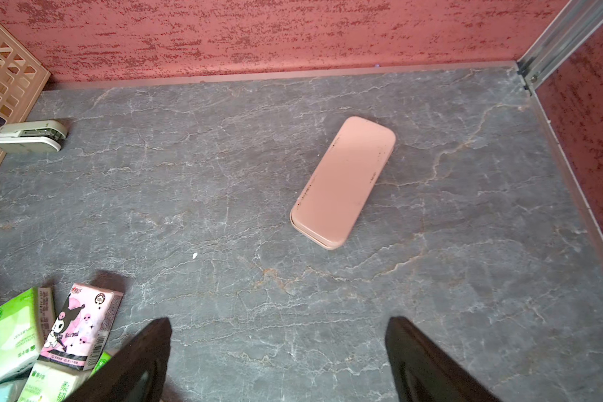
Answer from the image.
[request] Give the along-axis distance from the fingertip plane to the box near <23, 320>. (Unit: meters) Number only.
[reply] 0.119
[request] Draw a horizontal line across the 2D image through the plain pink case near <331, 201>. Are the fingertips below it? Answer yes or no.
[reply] yes
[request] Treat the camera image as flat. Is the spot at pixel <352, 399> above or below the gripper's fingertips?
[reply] below
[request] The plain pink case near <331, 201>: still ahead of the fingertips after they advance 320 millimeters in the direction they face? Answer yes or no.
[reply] no
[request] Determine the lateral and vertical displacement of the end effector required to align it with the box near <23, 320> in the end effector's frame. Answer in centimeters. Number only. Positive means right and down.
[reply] (-28.3, 15.1)
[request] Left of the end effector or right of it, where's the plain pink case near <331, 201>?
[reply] right
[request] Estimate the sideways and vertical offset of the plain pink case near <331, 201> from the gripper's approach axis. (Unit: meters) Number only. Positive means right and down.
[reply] (0.063, 0.045)
